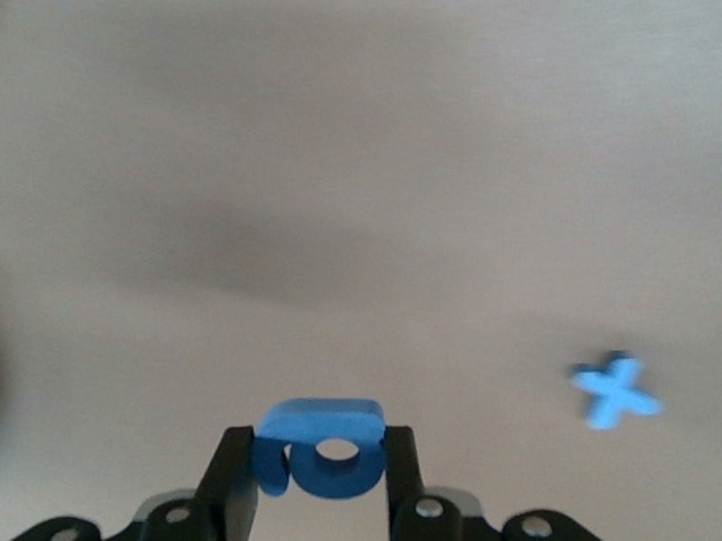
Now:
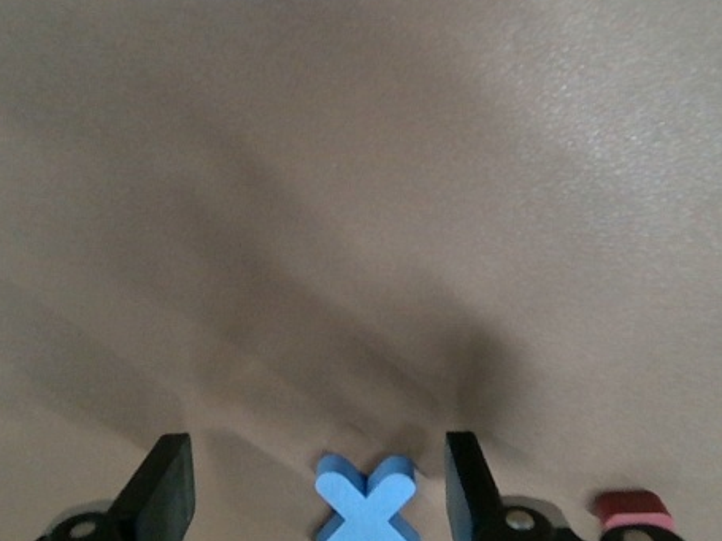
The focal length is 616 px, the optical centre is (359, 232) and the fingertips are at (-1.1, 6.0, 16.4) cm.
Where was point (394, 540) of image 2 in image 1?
[639, 398]
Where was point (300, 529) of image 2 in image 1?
[573, 413]
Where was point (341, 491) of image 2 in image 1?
[592, 381]
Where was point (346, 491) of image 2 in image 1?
[595, 380]
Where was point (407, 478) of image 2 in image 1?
[629, 359]
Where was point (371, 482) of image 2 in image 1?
[610, 370]
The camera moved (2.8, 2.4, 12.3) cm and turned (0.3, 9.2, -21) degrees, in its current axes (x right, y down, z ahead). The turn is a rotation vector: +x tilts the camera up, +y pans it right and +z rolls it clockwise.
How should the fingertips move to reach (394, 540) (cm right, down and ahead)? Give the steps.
In image 1: (639, 398)
Lens distortion: small
Corrected for the turn = (639, 398) rotated by (-0.3, -9.2, 21) degrees = (456, 461)
Parallax in y = 461 − 540 = -79 px
Pixels from centre = 461 − 232 = 229 px
Depth = (focal length × move down − pixels from centre × move ahead) ÷ parallax = (616 × 2.4 − 229 × 12.3) ÷ (-79) = (1478.4 − 2816.7) ÷ (-79) = -1338.3 ÷ (-79) = 16.9 cm
Right of the camera = (x − centre x) × depth ÷ focal length = (394 − 359) × 16.9 ÷ 616 = 1.0 cm
Down from the camera = (y − centre y) × depth ÷ focal length = (540 − 232) × 16.9 ÷ 616 = 8.4 cm
Offset = (right, down, depth) − fingertips = (1.0, 8.4, 16.9) − (-1.1, 6.0, 16.4) = (2.1, 2.4, 0.5) cm
If I closed now, would that point be between the fingertips? no
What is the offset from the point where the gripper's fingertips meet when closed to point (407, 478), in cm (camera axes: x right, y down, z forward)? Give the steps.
In image 1: (629, 359)
Lens distortion: small
Corrected for the turn = (629, 359) rotated by (-0.3, -9.2, 21) degrees = (461, 423)
Parallax in y = 423 − 478 = -55 px
Pixels from centre = 423 − 232 = 191 px
Depth = (focal length × move down − pixels from centre × move ahead) ÷ parallax = (616 × 2.4 − 191 × 12.3) ÷ (-55) = (1478.4 − 2349.3) ÷ (-55) = -870.9 ÷ (-55) = 15.8 cm
Right of the camera = (x − centre x) × depth ÷ focal length = (407 − 359) × 15.8 ÷ 616 = 1.2 cm
Down from the camera = (y − centre y) × depth ÷ focal length = (478 − 232) × 15.8 ÷ 616 = 6.3 cm
Offset = (right, down, depth) − fingertips = (1.2, 6.3, 15.8) − (-1.1, 6.0, 16.4) = (2.3, 0.3, -0.6) cm
If I closed now, would that point be between the fingertips? maybe
